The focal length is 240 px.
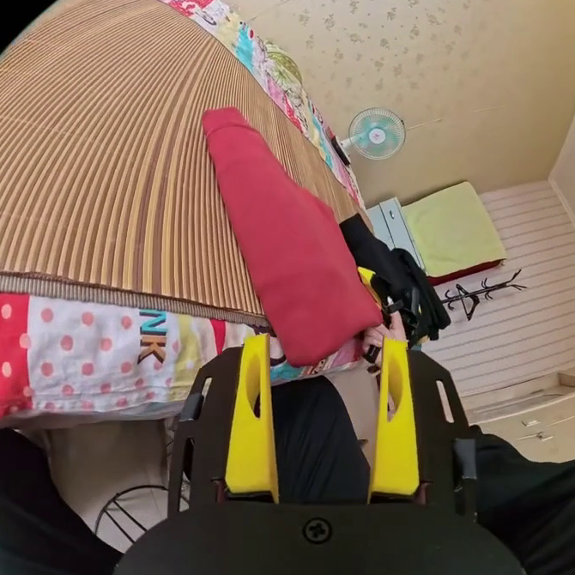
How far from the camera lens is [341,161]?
1.485 meters

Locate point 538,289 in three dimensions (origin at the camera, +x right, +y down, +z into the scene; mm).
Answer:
(2582, -157, 1673)

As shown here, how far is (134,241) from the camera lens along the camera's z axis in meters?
0.183

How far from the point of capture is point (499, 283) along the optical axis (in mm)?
1900

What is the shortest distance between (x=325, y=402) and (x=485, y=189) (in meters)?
3.129

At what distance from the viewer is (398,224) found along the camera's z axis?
7.373ft

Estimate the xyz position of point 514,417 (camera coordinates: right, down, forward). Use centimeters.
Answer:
(158.0, 83.0, 102.4)

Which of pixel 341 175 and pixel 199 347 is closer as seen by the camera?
pixel 199 347

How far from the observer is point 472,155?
175.6cm

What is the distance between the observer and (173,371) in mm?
182

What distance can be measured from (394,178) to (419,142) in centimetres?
45.1

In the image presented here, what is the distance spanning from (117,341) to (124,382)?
32 millimetres

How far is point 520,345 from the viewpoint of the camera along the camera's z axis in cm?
169.0

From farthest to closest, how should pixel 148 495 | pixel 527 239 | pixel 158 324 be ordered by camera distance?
1. pixel 527 239
2. pixel 148 495
3. pixel 158 324

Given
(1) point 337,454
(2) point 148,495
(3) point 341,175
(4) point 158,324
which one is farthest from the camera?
(3) point 341,175

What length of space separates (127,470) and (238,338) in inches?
26.20

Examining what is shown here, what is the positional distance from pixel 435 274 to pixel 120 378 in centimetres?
248.7

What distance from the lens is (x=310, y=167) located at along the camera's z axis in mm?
792

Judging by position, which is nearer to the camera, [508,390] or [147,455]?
[147,455]

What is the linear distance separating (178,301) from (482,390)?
2.879 meters

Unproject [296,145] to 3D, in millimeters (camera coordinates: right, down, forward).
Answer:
(14, -475, 757)

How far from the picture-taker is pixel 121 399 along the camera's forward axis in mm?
152
